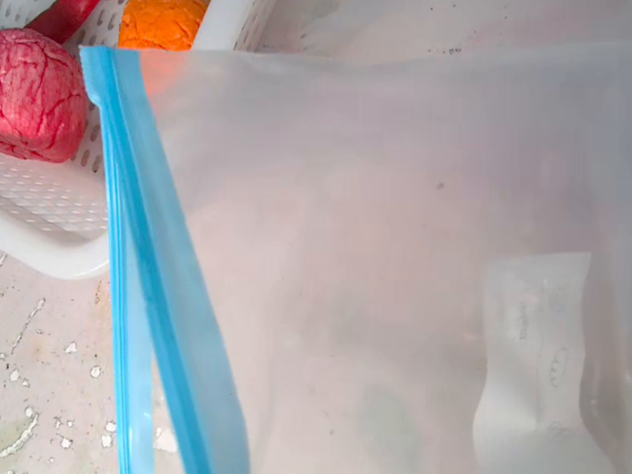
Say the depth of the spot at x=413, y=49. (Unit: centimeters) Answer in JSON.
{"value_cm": 31.6}

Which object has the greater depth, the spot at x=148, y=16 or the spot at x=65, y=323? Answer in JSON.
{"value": "spot at x=65, y=323"}

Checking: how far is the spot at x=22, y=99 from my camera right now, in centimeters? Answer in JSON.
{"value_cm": 28.5}

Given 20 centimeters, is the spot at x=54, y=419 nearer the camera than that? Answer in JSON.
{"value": false}

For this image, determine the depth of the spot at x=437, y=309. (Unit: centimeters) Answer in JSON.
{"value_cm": 29.7}

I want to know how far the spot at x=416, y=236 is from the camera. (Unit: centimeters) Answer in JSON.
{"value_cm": 30.5}

